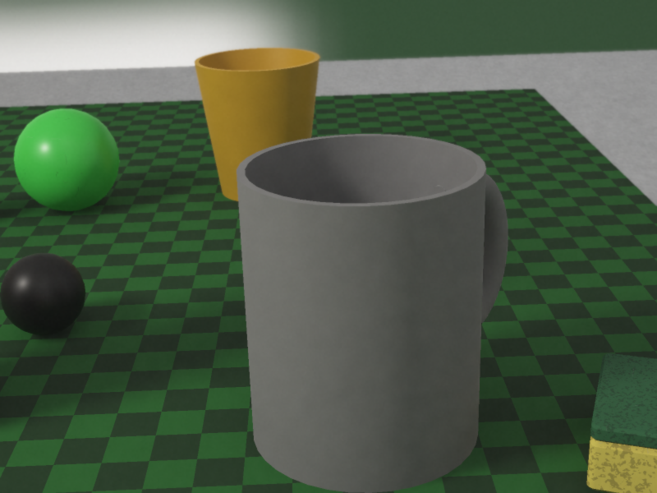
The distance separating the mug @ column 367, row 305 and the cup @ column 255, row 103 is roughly 12.8 inches.
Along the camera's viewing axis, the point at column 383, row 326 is 13.1 inches out.
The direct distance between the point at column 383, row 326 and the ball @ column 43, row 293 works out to 7.9 inches.
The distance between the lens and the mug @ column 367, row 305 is 13.0 inches.
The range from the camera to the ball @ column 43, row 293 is 18.2 inches.
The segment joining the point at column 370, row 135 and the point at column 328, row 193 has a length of 1.1 inches.
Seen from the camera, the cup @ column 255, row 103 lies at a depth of 24.7 inches.
